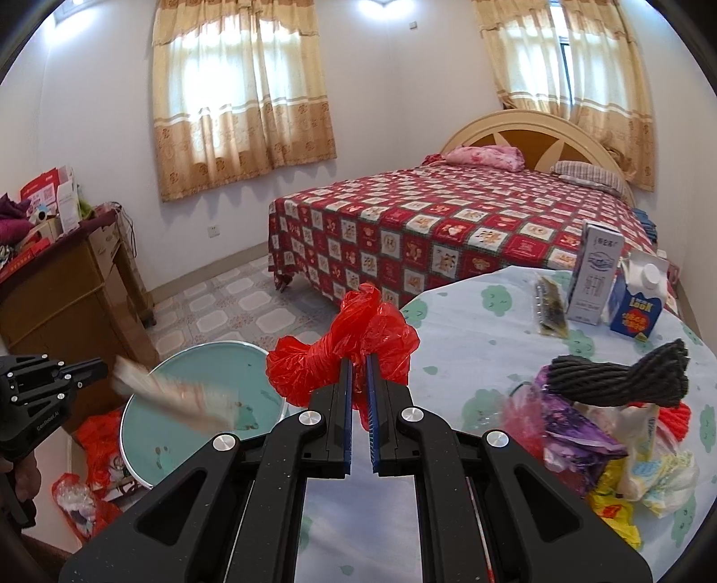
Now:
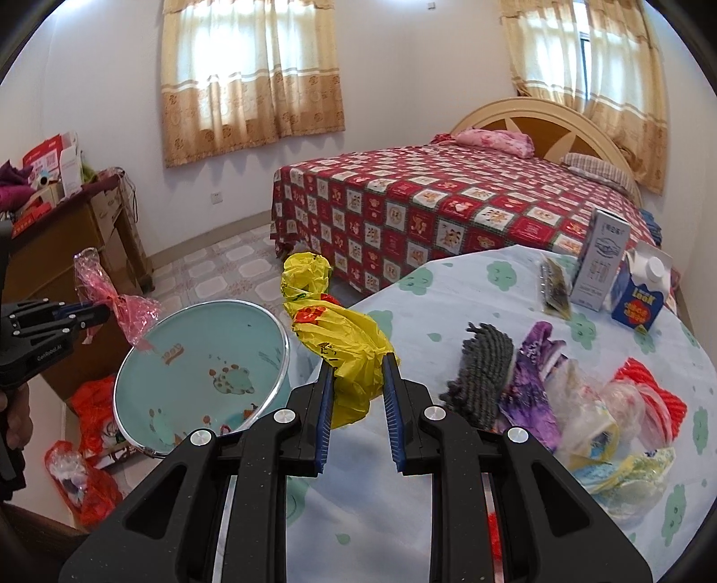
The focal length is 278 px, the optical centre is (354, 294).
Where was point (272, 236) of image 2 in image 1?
[270, 268]
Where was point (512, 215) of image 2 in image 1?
[505, 235]
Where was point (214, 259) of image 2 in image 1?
[214, 292]
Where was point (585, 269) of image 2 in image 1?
[580, 285]
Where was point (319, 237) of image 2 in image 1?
[316, 268]
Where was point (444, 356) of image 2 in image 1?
[442, 389]
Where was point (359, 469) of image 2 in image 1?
[359, 505]
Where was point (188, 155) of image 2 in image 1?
[183, 189]
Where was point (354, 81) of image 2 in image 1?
[343, 107]
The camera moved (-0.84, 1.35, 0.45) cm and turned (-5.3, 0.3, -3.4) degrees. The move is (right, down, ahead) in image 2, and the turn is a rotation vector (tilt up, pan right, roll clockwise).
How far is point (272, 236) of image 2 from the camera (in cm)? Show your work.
In image 1: (270, 268)
Lens distortion: small
Without the rotation = (270, 268) rotated by (5.3, -0.3, 3.4) degrees = (270, 237)
Shift in x = 270 − 272 = -2 px, too small to triangulate
Estimated depth ≈ 154.0 cm
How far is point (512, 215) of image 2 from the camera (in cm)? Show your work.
In image 1: (505, 235)
Lens distortion: too large to triangulate
Estimated depth ≈ 55.1 cm
